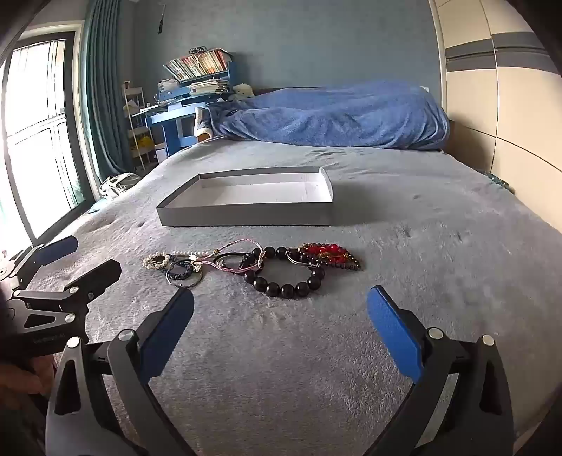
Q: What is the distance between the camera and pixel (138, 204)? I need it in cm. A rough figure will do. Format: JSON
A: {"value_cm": 44}
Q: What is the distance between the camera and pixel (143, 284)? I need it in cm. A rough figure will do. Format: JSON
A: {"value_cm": 22}
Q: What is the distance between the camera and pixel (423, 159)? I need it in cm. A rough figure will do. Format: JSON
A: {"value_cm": 71}
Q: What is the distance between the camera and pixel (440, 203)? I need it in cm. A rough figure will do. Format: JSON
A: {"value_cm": 36}
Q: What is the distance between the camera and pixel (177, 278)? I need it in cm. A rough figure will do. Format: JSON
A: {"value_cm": 23}
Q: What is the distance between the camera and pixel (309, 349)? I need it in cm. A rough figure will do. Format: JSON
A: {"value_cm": 15}
